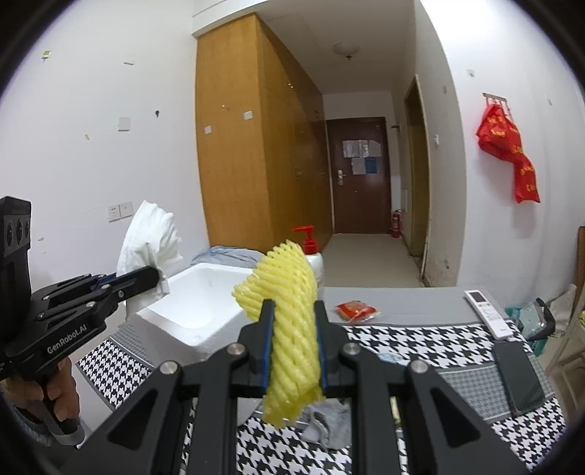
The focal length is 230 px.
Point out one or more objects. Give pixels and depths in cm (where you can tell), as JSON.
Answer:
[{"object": "tabletop", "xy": [413, 351], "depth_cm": 32.2}, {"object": "yellow foam net", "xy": [289, 314]}, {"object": "grey cloth", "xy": [329, 424], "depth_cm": 20.1}]

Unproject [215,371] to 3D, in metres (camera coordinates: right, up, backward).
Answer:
(-0.025, -0.040, -0.062)

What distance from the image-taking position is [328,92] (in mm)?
3195

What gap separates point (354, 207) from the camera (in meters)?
3.770

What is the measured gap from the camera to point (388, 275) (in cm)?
224.7

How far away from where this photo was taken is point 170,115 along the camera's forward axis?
4.014ft

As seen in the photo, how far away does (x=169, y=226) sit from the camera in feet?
0.617

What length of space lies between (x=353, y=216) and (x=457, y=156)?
279.9 cm

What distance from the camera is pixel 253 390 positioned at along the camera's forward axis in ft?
0.206

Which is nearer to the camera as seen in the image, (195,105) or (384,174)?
(195,105)

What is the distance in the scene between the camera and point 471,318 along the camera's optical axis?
356 millimetres

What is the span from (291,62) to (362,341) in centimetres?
263.6

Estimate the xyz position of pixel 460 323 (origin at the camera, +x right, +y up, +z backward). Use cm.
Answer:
(35.1, -15.6, -35.5)

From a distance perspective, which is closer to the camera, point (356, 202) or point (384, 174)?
point (384, 174)

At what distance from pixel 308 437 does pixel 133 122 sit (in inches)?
63.33

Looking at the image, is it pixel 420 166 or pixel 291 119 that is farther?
pixel 420 166

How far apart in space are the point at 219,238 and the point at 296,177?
2.996 ft

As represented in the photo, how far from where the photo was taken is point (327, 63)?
6.904ft
